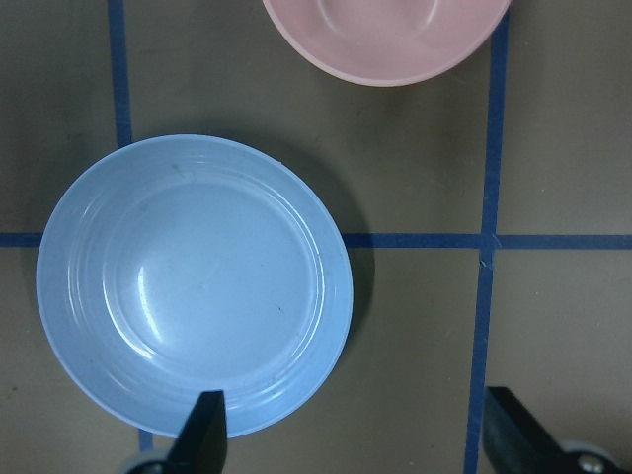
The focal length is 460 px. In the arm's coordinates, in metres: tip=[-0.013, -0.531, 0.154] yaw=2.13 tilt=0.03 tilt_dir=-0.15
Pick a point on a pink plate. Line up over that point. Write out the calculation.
Pink plate: at (367, 41)
Where the gripper would land: (342, 304)
Offset right in the picture ≈ 0.017 m
Offset up in the picture ≈ 0.161 m
Picture right, in the arm's axes = (cos(yaw), sin(yaw)) = (cos(2.13), sin(2.13)) = (-0.531, 0.848)
Picture up, in the arm's axes = (-sin(yaw), cos(yaw)) = (-0.848, -0.531)
Move = offset right × picture right + offset up × picture up = 0.017 × (-0.531, 0.848) + 0.161 × (-0.848, -0.531) = (-0.146, -0.071) m
Goal = tip + move = (-0.013, -0.531) + (-0.146, -0.071) = (-0.159, -0.602) m
Distance to move = √((-0.146)² + (-0.071)²) = 0.162 m
Lined up already (within 0.02 m)? 0.162 ≥ 0.02, so no
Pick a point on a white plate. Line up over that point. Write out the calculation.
White plate: at (194, 274)
Where the gripper would land: (342, 304)
Offset right in the picture ≈ -0.099 m
Offset up in the picture ≈ 0.019 m
Picture right, in the arm's axes = (cos(yaw), sin(yaw)) = (cos(2.13), sin(2.13)) = (-0.531, 0.848)
Picture up, in the arm's axes = (-sin(yaw), cos(yaw)) = (-0.848, -0.531)
Move = offset right × picture right + offset up × picture up = -0.099 × (-0.531, 0.848) + 0.019 × (-0.848, -0.531) = (0.036, -0.094) m
Goal = tip + move = (-0.013, -0.531) + (0.036, -0.094) = (0.023, -0.625) m
Distance to move = √(0.036² + (-0.094)²) = 0.101 m
Lined up already (within 0.02 m)? 0.101 ≥ 0.02, so no
